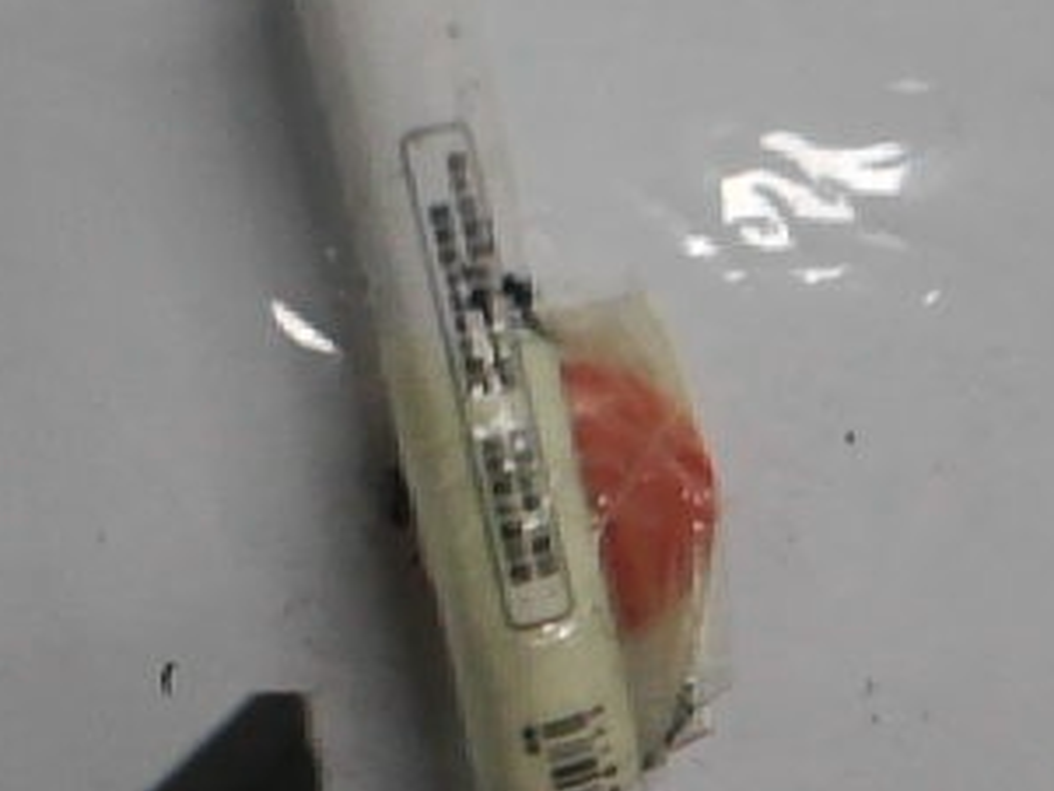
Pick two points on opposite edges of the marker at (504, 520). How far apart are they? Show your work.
Real size ≈ 1.5 cm
Edges: (421, 540), (585, 502)
Size in the image = √((585 − 421)² + (540 − 502)²) = 168 px
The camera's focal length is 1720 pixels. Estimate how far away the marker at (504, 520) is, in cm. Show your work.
Depth = focal length × real size / size in the image = 1720 × 1.5 / 168 = 15.4 cm
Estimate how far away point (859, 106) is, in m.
0.184
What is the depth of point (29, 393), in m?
0.164
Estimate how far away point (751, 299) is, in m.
0.183
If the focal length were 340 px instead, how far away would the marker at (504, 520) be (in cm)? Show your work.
Depth = focal length × real size / size in the image = 340 × 1.5 / 168 = 3.0 cm
